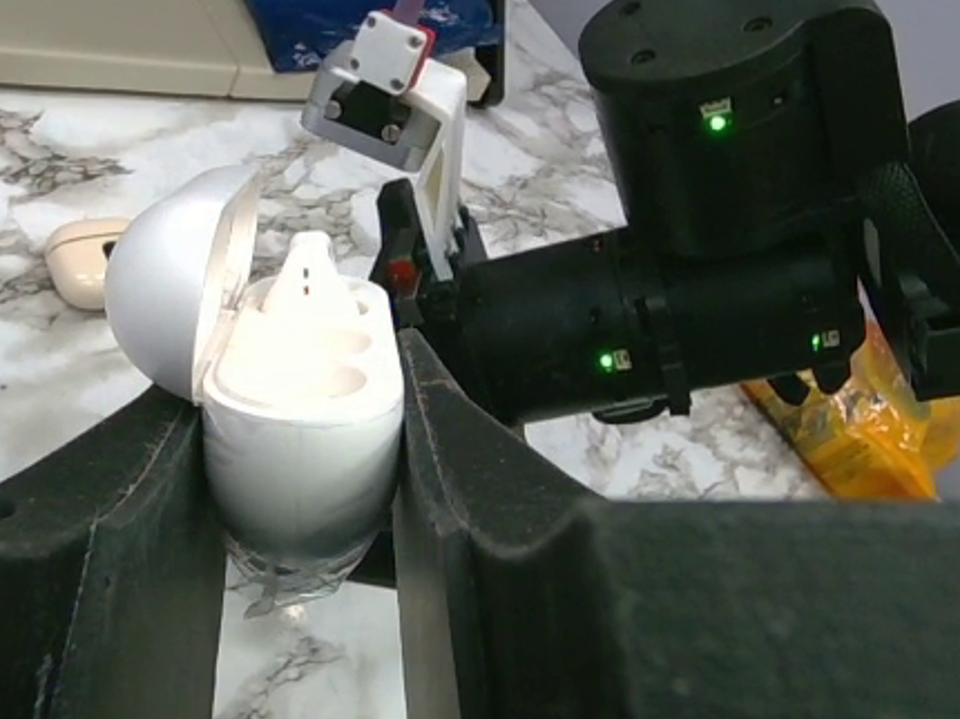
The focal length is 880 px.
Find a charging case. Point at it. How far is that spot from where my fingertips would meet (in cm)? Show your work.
Where the fingertips would meet: at (314, 349), depth ≈ 14.9 cm
Charging case: at (293, 378), depth ≈ 10.3 cm
Forward = object depth − fingertip depth = 10.3 − 14.9 = -4.6 cm
Right of the fingertips ≈ -0.1 cm
Down from the fingertips ≈ -0.2 cm
Total distance = √(forward² + right² + down²) = √((-4.6)² + (-0.1)² + (-0.2)²) = 4.6 cm
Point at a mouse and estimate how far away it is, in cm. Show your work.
Pixel: (81, 248)
Opposite edges: (67, 302), (92, 218)
Size in the image = √((92 − 67)² + (302 − 218)²) = 88 px
Actual size ≈ 4.2 cm
Distance = focal length × actual size / size in the image = 880 × 4.2 / 88 = 42.0 cm
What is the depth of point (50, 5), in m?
0.50
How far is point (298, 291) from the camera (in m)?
0.12
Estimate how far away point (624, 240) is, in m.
0.27
